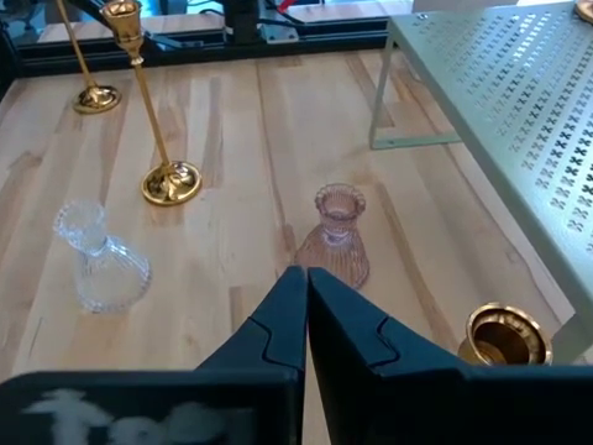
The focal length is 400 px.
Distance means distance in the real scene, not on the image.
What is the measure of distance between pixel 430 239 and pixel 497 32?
0.634 feet

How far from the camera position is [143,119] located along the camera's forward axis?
528 millimetres

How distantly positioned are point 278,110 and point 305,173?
0.424ft

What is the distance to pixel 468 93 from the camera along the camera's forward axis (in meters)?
0.298

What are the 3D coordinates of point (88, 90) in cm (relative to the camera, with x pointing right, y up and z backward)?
(-29.6, 18.7, -55.1)

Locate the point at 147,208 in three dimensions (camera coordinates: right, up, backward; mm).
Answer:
(-160, 15, -424)

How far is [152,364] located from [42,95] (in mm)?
469

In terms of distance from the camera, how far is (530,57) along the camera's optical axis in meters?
0.332

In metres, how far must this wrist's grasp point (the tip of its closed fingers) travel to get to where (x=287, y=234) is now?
0.294

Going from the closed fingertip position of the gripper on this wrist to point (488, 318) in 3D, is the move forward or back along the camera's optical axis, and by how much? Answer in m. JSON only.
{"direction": "forward", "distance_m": 0.066}

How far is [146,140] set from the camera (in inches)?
19.61

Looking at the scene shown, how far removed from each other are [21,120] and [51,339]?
1.169 ft

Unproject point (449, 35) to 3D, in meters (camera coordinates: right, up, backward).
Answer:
(0.133, 0.164, -0.355)

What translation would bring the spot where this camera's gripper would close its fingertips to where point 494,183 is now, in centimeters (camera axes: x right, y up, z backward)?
(11.6, 4.2, -14.0)

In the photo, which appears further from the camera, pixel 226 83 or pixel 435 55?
pixel 226 83

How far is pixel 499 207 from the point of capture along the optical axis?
429mm

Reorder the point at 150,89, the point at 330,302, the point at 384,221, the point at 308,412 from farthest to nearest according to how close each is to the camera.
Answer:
1. the point at 150,89
2. the point at 384,221
3. the point at 308,412
4. the point at 330,302

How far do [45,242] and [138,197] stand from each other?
10.3 centimetres

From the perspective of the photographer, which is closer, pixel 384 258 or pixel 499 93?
pixel 499 93

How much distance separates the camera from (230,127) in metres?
0.516

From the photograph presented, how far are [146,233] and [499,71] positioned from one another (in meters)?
0.347

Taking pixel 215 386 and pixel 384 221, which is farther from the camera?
pixel 384 221

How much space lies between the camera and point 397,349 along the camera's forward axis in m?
0.064

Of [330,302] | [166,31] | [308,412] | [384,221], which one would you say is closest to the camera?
[330,302]

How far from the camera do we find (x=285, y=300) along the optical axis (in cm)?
8.2

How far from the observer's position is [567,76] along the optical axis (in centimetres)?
31.4

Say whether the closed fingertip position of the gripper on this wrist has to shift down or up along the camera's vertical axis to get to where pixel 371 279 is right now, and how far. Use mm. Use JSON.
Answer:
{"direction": "down", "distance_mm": 34}
